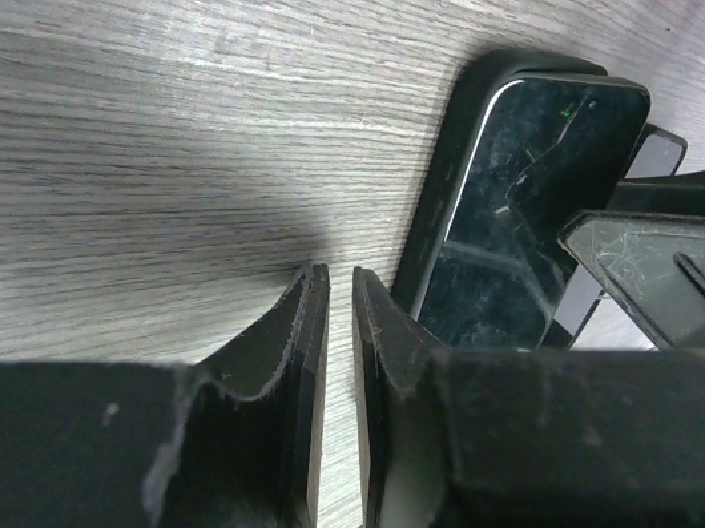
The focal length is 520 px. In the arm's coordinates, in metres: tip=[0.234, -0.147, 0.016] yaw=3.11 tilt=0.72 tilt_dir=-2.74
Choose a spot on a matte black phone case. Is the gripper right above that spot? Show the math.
Matte black phone case: at (495, 68)
Spot straight below the gripper: (324, 264)
Gap right in the picture ≈ 0.053 m
Gap up in the picture ≈ 0.050 m
Picture right, in the arm's axes = (cos(yaw), sin(yaw)) = (cos(3.11), sin(3.11)) = (-1.000, 0.032)
Picture up, in the arm's axes = (-sin(yaw), cos(yaw)) = (-0.032, -1.000)
Move = gap right × picture right + gap up × picture up = 0.053 × (-1.000, 0.032) + 0.050 × (-0.032, -1.000) = (-0.055, -0.048) m
New position = tip + move = (0.234, -0.147) + (-0.055, -0.048) = (0.179, -0.195) m
Length of the move = √((-0.055)² + (-0.048)²) = 0.073 m
Lined up (within 0.02 m)? 0.073 ≥ 0.02, so no
